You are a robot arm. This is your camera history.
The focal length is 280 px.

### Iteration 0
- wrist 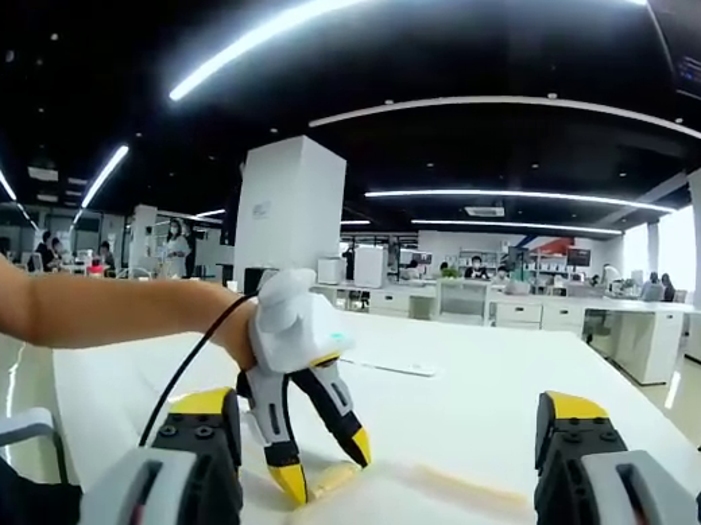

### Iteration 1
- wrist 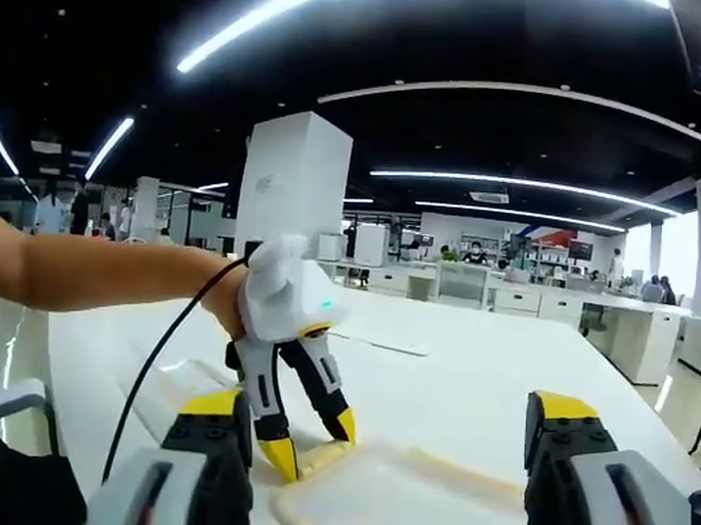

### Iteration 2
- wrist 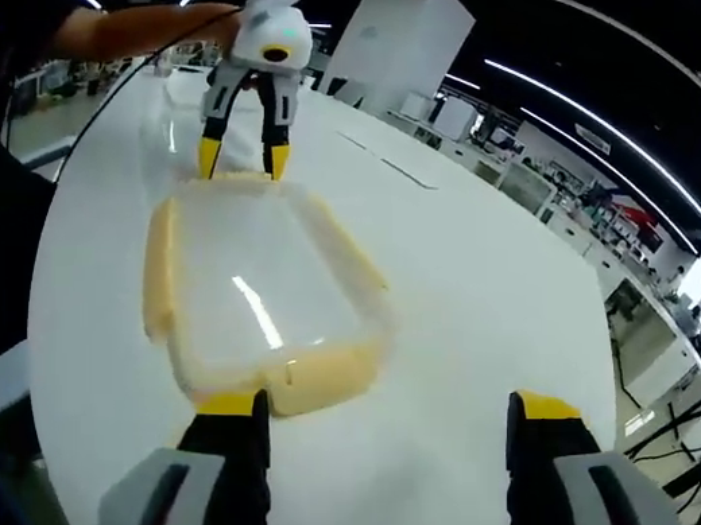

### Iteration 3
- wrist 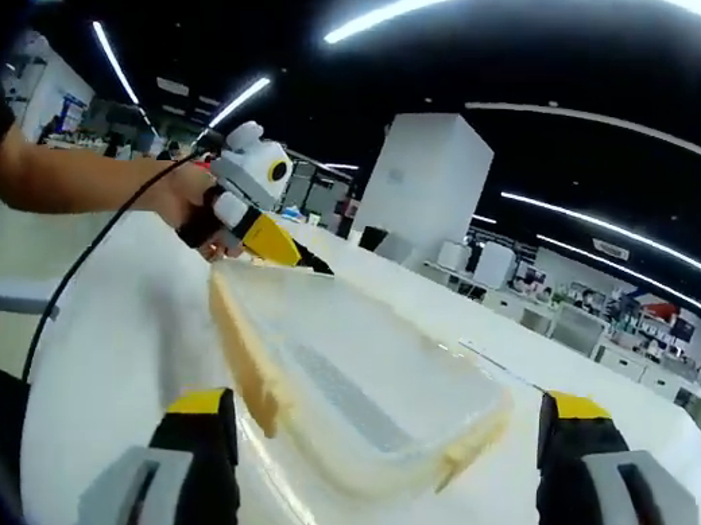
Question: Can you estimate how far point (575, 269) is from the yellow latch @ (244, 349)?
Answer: 6.38 m

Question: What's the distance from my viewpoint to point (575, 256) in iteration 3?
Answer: 4.53 m

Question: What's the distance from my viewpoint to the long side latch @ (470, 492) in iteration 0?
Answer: 0.18 m

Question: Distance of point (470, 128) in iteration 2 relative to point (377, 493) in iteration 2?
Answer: 2.88 m

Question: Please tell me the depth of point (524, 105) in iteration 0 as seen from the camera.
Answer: 2.19 m

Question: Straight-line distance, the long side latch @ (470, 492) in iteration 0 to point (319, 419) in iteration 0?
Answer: 0.22 m

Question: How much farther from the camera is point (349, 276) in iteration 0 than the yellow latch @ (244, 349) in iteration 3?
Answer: 3.15 m

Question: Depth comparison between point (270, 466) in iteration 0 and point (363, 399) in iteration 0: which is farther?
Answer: point (363, 399) in iteration 0

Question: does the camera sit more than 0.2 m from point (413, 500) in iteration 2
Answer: no

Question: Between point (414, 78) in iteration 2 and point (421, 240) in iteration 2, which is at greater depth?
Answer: point (414, 78) in iteration 2

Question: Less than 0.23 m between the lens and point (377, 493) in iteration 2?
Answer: yes

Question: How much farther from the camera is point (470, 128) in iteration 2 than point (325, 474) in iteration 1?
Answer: 2.15 m

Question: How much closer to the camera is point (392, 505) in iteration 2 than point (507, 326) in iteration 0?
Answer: 1.98 m

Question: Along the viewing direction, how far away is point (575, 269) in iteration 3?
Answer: 4.49 m

